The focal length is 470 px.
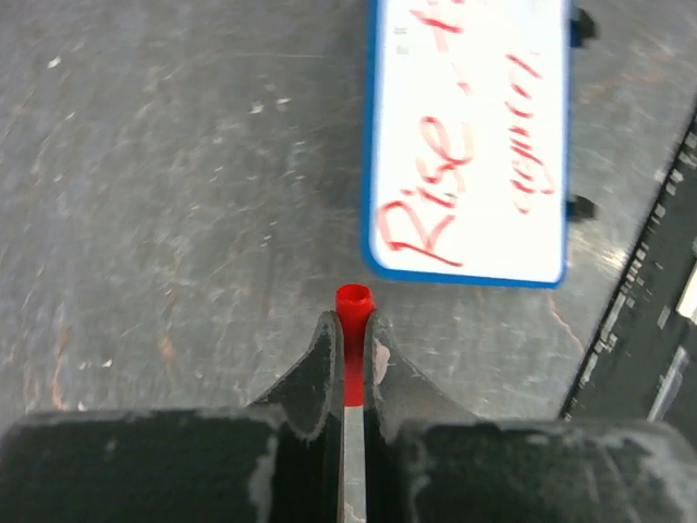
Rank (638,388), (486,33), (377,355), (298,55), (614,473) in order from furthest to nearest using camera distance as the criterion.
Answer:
(298,55)
(638,388)
(486,33)
(377,355)
(614,473)

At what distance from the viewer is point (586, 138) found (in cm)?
40.0

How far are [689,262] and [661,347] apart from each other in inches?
2.99

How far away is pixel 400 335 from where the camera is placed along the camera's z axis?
0.406 m

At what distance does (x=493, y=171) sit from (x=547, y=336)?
6.37 inches

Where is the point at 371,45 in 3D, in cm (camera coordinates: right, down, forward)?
(1.3, -11.9, 25.8)

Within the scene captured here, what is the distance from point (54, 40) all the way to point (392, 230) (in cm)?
40.8

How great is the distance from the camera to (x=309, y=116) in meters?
0.425

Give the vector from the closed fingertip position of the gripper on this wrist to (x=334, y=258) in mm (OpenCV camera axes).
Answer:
(-14, -21, 266)

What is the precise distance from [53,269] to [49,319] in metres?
0.046

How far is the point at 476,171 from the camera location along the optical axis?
30.7 centimetres

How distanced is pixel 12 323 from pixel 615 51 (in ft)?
1.957

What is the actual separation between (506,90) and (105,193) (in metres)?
0.359

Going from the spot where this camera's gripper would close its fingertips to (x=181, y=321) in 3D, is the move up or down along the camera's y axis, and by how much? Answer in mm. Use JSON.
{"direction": "down", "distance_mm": 35}

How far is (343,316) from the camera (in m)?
0.134

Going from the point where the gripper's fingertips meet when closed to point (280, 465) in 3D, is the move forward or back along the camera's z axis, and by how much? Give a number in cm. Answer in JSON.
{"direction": "back", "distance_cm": 11.5}

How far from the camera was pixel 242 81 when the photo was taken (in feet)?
1.421

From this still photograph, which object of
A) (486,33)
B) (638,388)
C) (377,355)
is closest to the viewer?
(377,355)

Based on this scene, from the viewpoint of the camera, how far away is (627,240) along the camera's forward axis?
39.2 centimetres

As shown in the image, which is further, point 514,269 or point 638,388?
point 638,388

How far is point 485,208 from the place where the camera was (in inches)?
12.26

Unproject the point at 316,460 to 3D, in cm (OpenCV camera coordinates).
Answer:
(-0.3, 1.9, 4.5)

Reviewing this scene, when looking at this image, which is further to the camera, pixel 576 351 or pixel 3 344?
pixel 3 344

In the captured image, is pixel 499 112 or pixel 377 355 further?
pixel 499 112

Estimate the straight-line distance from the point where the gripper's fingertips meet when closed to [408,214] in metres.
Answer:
0.132

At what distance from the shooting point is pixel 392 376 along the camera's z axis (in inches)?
3.59

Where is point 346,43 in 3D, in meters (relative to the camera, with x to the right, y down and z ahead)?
(-0.001, -0.197, 0.425)
